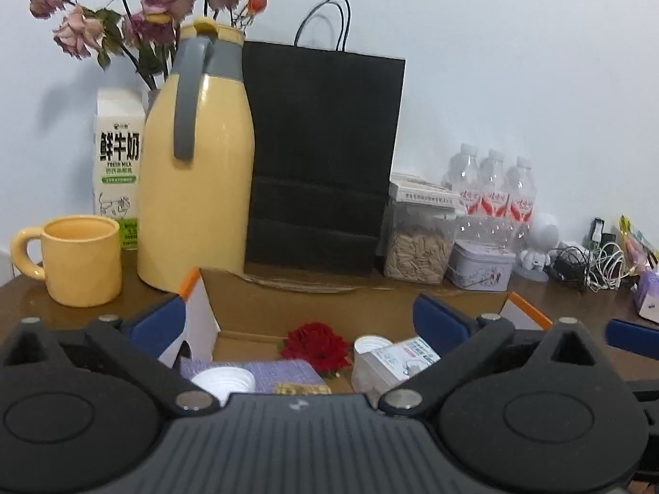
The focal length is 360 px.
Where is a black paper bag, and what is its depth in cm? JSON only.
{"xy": [321, 166], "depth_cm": 50.9}
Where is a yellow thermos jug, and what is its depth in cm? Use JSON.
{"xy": [197, 175], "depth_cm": 36.5}
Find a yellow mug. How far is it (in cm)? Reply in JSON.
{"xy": [80, 262], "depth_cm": 31.0}
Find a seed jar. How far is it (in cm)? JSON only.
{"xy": [417, 242], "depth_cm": 50.9}
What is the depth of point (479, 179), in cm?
59.7
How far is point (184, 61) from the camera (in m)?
0.306
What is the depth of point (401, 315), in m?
0.329
